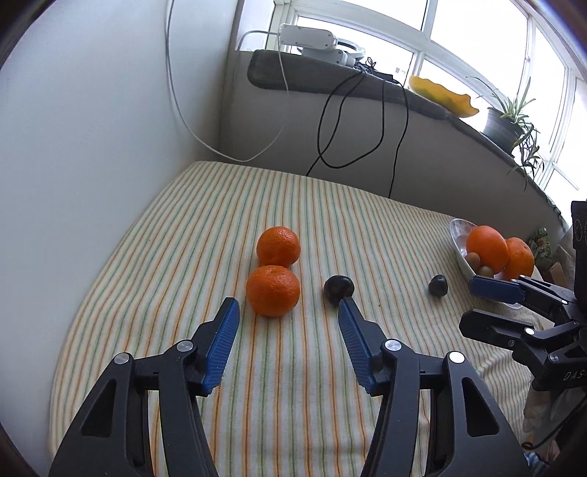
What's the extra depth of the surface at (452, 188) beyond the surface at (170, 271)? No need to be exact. 29cm.
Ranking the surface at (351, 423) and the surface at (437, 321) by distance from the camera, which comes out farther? The surface at (437, 321).
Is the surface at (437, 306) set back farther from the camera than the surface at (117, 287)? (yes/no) Yes.
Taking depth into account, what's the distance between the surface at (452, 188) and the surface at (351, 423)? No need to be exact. 59cm.
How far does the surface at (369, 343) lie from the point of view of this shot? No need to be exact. 8cm.
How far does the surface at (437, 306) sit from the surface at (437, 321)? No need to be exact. 2cm.
